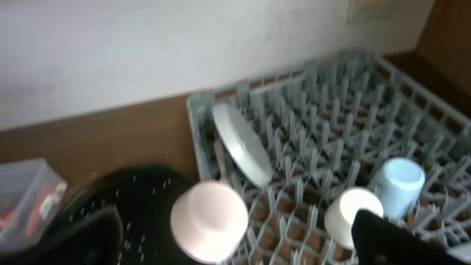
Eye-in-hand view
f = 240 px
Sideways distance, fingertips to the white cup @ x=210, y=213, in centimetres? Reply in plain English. The off-center distance of the white cup @ x=210, y=213 from the gripper centerline is 3.3 cm to the left.
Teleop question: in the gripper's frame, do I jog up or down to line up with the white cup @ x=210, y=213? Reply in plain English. In the gripper frame, the vertical direction toward the white cup @ x=210, y=213 is down.
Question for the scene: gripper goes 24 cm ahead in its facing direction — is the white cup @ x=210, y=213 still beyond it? No.
